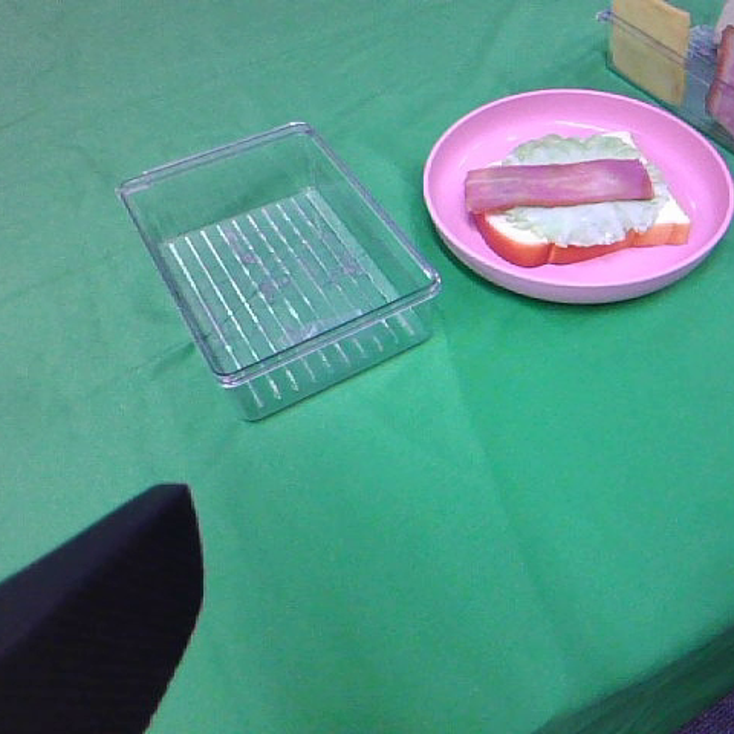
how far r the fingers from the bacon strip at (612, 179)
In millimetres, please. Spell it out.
Four hundred twenty-three millimetres
